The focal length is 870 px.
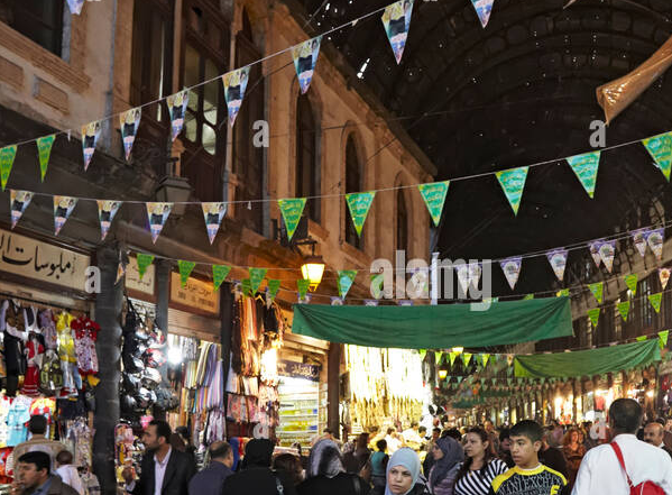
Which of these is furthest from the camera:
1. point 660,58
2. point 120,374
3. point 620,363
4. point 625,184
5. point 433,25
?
point 625,184

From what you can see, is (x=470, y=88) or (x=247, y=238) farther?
(x=470, y=88)

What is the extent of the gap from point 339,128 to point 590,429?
8.95m

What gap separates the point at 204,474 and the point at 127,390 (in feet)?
16.7

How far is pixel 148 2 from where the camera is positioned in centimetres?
1408

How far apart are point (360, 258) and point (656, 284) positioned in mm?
12589

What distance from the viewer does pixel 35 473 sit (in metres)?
7.02

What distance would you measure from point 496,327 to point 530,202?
87.6 ft

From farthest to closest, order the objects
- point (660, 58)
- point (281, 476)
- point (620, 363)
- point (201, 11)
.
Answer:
point (620, 363) > point (201, 11) > point (660, 58) > point (281, 476)

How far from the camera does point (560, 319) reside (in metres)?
14.2

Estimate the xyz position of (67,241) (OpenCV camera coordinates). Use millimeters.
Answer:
(-3440, -39, 11836)

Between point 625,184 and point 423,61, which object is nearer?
point 423,61

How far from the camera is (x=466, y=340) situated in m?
14.3

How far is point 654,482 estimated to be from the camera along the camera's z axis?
5065 millimetres

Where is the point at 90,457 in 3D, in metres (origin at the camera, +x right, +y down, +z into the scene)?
(-3.23, 2.79, 11.75)

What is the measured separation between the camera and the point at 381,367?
936 inches

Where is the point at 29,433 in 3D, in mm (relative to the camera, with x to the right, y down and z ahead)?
(-3673, 2273, 10841)

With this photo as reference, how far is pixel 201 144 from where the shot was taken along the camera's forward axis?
15.1 meters

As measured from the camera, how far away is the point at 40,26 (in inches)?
467

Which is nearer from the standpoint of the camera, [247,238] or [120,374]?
[120,374]

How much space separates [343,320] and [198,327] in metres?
2.50

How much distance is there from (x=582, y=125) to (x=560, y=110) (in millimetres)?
1382

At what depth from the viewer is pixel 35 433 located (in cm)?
1042
